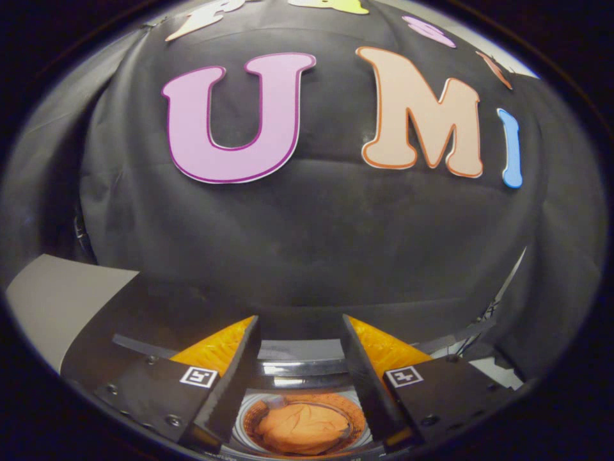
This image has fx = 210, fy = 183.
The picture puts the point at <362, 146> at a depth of 343 mm.
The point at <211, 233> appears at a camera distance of 398 mm.
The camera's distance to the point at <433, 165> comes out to 365 mm.
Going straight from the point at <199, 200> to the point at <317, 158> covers 240 mm.
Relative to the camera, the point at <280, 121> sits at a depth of 312 mm.
